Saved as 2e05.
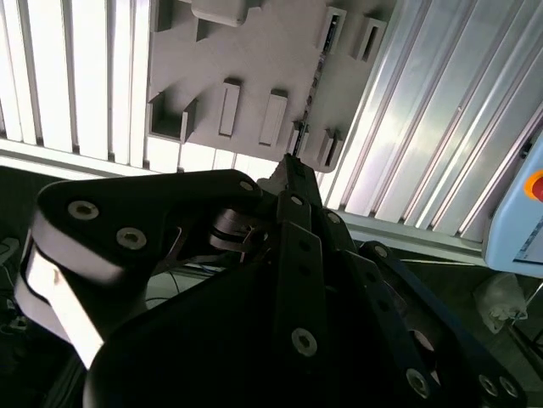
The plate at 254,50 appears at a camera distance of 31 centimeters.
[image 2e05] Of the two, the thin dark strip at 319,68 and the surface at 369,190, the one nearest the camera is the thin dark strip at 319,68.
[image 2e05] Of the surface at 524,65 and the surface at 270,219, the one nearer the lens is the surface at 270,219.
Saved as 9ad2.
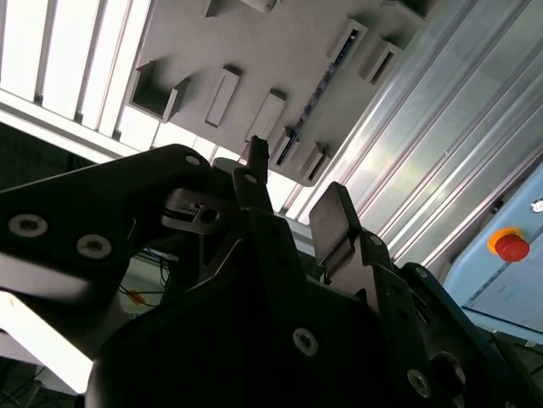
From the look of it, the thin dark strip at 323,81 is 31 centimeters from the camera.
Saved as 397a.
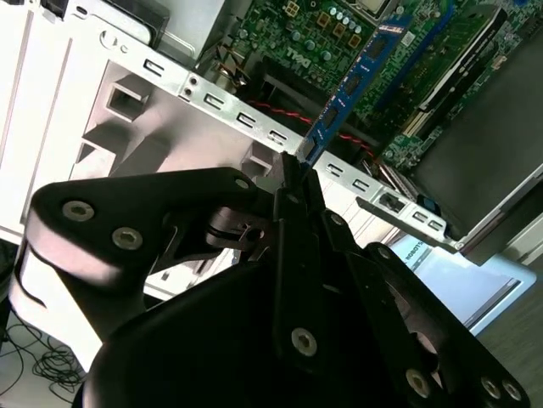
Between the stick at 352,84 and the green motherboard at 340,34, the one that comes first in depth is the stick.
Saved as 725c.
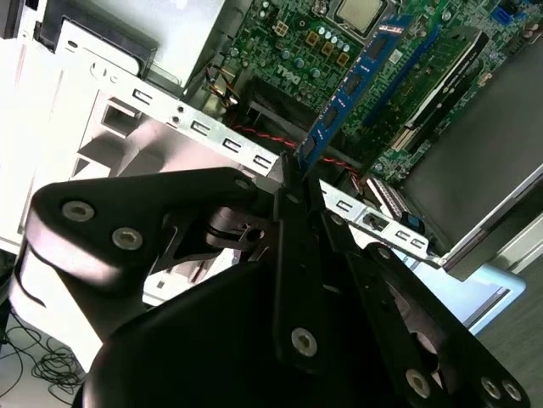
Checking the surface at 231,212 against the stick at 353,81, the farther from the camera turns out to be the stick at 353,81.
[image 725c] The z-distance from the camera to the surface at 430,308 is 10 centimeters.
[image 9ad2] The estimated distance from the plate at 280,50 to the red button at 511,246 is 31 centimeters.
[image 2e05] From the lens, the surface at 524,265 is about 41 centimeters away.
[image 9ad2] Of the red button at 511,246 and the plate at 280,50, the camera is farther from the red button.
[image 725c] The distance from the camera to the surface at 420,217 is 34 centimeters.
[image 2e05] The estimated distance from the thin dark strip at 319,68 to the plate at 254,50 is 6 centimeters.
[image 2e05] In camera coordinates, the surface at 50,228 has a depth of 7 centimeters.
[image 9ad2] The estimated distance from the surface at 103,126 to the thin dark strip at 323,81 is 23 centimeters.
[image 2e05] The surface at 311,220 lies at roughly 12 centimeters from the camera.
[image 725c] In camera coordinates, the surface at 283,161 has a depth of 16 centimeters.
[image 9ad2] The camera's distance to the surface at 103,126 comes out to 35 centimeters.
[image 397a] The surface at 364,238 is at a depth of 46 centimeters.
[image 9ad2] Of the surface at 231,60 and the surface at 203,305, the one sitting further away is the surface at 231,60.
